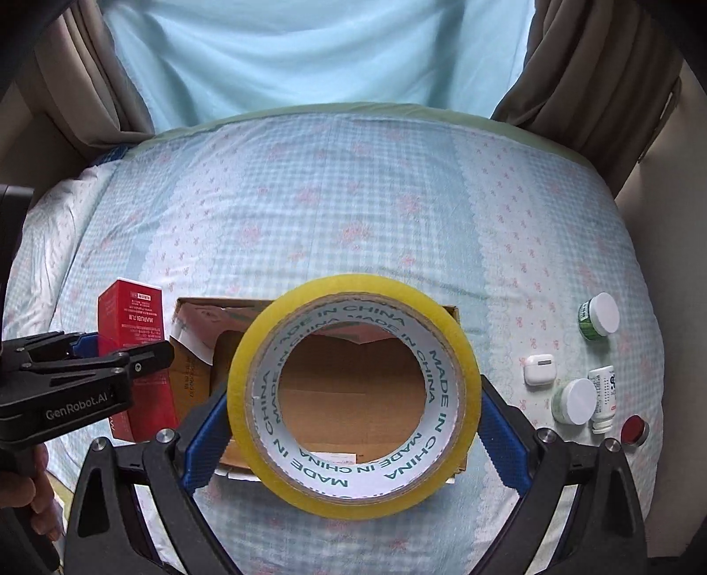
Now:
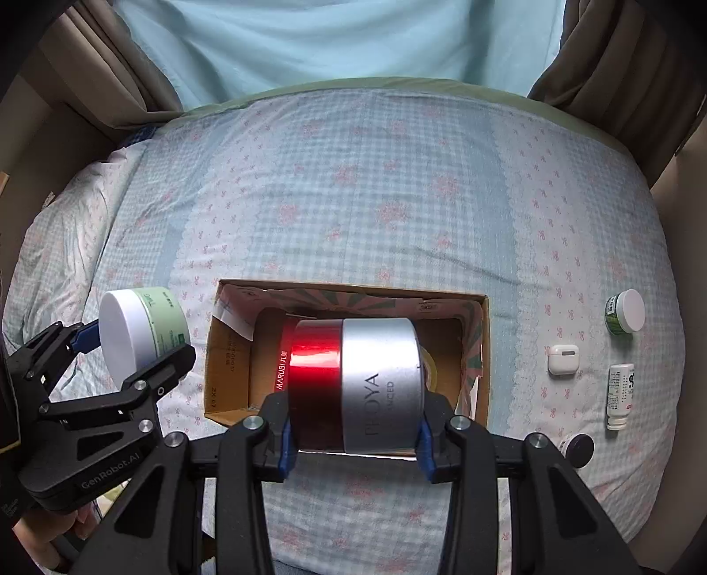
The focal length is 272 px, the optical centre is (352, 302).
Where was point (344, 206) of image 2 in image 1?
[307, 227]
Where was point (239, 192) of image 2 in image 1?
[203, 214]
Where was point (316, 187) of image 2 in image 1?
[279, 209]
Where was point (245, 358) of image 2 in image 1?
[205, 384]
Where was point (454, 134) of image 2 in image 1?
[418, 155]
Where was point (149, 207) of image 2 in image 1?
[115, 228]
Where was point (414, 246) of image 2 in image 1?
[377, 265]
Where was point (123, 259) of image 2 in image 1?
[88, 280]
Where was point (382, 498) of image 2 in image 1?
[361, 529]
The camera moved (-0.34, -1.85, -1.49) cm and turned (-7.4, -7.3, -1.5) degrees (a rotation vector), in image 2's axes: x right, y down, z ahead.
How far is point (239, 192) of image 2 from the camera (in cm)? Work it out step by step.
Match in image 1: (203, 214)
Lens distortion: too large to triangulate
Depth ≈ 45.6 cm
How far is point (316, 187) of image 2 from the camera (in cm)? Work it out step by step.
Match in image 1: (279, 209)
Lens distortion: too large to triangulate
Depth ≈ 42.7 cm
